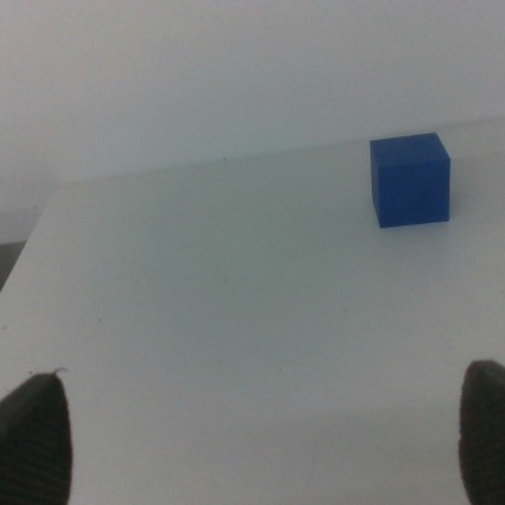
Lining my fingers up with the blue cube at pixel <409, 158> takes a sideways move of one hundred eleven millimetres right.
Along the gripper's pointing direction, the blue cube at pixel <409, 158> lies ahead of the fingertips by three hundred thirty-nine millimetres.
